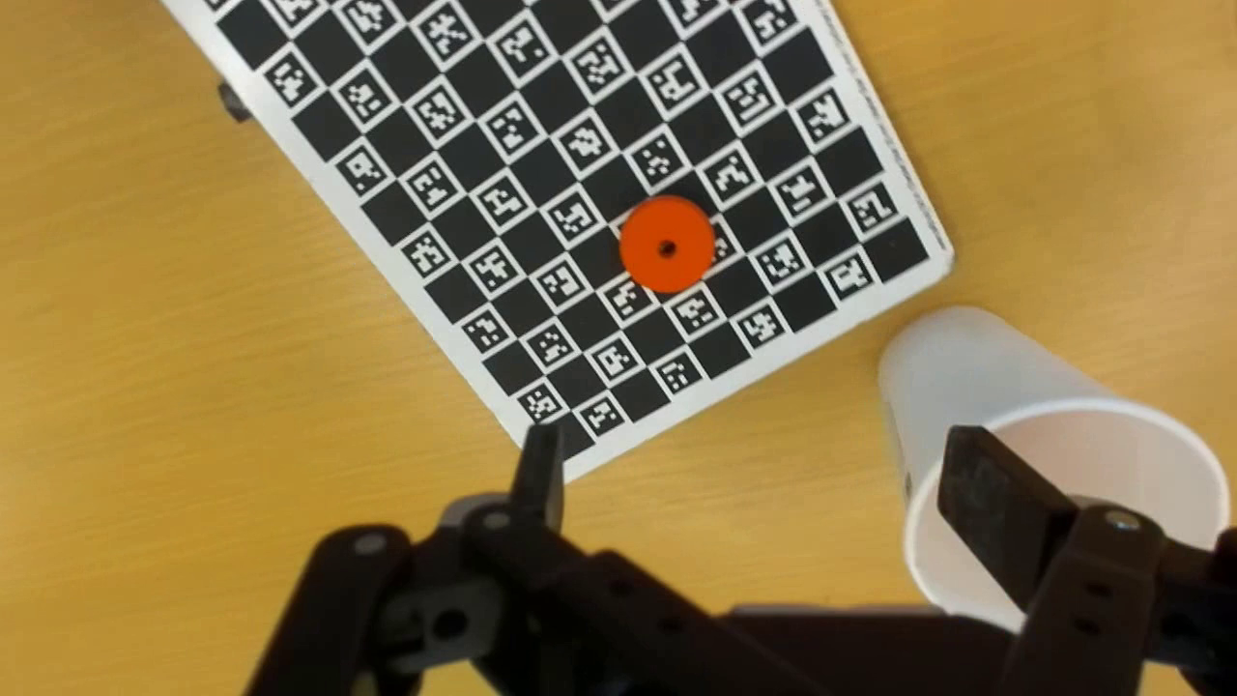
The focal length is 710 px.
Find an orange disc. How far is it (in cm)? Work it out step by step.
Position in the image: (668, 243)
Opposite edges: (640, 283), (694, 205)
Span in the image = √((694 - 640)² + (283 - 205)²) = 95 px
True span ≈ 3.7 cm
Distance = focal length × true span / span in the image = 710 × 3.7 / 95 = 27.7 cm
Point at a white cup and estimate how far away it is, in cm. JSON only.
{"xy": [968, 373], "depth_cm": 23.0}
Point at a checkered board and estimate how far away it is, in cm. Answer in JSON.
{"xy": [478, 122], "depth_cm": 26.9}
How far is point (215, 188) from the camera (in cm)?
30.8
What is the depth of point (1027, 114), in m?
0.260
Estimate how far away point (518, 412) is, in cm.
31.3
